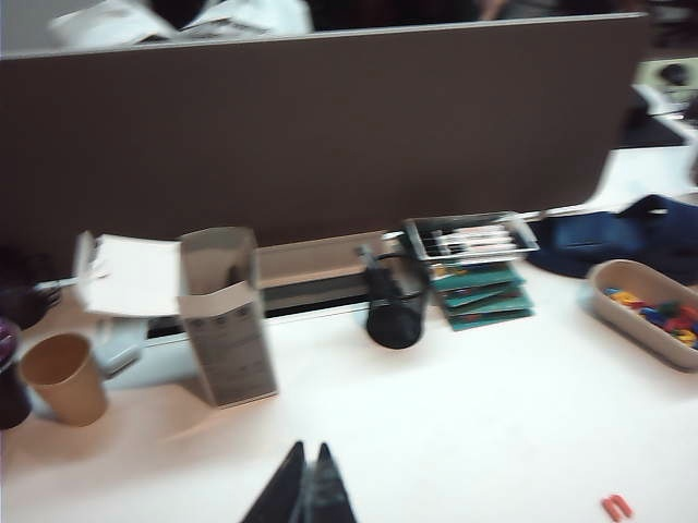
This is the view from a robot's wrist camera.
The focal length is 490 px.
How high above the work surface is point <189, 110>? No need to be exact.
275 millimetres
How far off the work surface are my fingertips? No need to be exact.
435 millimetres
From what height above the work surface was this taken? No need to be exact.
525 millimetres
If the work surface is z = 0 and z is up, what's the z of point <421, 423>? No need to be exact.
0 millimetres
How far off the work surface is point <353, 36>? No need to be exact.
349 millimetres
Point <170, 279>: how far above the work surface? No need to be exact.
170 millimetres
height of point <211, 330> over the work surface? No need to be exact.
140 millimetres
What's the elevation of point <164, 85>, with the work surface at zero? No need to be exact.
308 millimetres
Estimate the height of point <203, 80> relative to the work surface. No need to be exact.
311 millimetres
